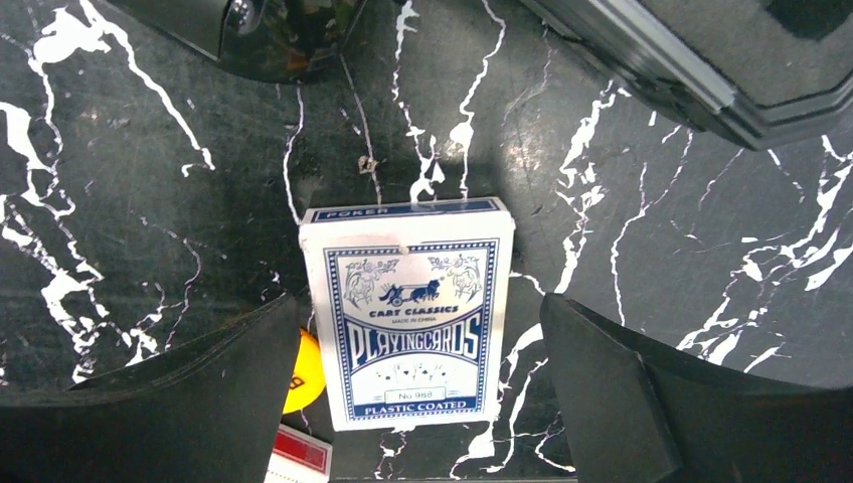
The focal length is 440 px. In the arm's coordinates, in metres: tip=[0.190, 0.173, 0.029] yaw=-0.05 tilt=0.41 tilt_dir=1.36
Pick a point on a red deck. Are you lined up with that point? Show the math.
Red deck: pixel (299, 458)
Going straight down, the gripper lands at: (421, 301)
Error right in the image ≈ -0.053 m
Error up in the image ≈ -0.081 m
Image right, in the arm's axes = (cos(yaw), sin(yaw)) = (cos(-0.05), sin(-0.05)) = (0.999, -0.050)
Image up, in the arm's axes = (-sin(yaw), cos(yaw)) = (0.050, 0.999)
Move = error right × image right + error up × image up = -0.053 × (0.999, -0.050) + (-0.081) × (0.050, 0.999) = (-0.057, -0.078) m
Target = tip + move = (0.190, 0.173) + (-0.057, -0.078) = (0.133, 0.095) m
Length of the move = √((-0.057)² + (-0.078)²) = 0.097 m
Lined up (within 0.02 m)? 0.097 ≥ 0.02, so no
